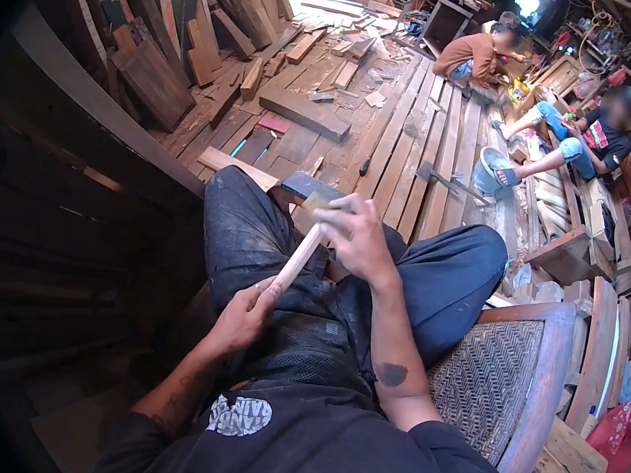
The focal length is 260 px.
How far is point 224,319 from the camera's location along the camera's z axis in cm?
32.4

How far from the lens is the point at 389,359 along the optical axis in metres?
0.353

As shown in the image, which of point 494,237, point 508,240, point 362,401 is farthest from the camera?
point 508,240

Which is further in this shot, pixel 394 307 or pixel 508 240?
pixel 508 240

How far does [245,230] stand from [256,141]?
0.967 metres

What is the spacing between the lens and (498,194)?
139.6 centimetres

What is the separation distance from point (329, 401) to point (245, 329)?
0.478 feet

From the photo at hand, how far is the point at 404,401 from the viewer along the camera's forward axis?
0.324m

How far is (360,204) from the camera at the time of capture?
15.54 inches

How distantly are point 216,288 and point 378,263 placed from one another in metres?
0.340

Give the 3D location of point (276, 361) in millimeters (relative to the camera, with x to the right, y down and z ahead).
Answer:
(-59, 178, 330)

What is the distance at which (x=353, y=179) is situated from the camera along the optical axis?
113.3 centimetres

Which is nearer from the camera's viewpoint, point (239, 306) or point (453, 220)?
point (239, 306)

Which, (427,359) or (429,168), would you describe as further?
(429,168)

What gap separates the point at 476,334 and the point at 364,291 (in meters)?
0.226

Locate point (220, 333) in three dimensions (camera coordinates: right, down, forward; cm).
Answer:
(-13.1, 13.0, 31.0)

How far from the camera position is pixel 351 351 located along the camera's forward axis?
0.397m

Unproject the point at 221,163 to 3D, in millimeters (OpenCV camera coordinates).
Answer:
(-483, -365, 1196)

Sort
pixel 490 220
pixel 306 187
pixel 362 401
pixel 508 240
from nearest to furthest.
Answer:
pixel 362 401 → pixel 306 187 → pixel 508 240 → pixel 490 220

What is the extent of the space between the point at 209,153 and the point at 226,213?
912 millimetres

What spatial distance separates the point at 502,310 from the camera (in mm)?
344

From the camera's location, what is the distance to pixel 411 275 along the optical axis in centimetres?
42.1

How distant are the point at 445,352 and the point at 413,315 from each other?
0.380 ft
